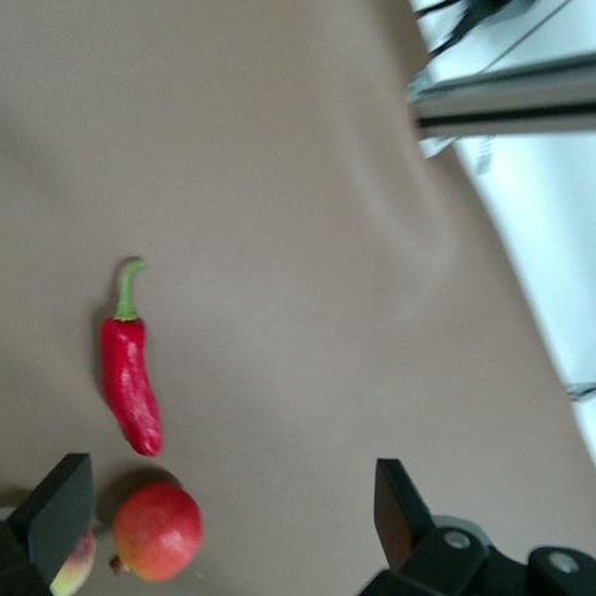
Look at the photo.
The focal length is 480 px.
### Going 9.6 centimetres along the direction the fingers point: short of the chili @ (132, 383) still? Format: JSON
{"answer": true}

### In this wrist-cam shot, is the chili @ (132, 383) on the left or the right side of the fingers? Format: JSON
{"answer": "left"}

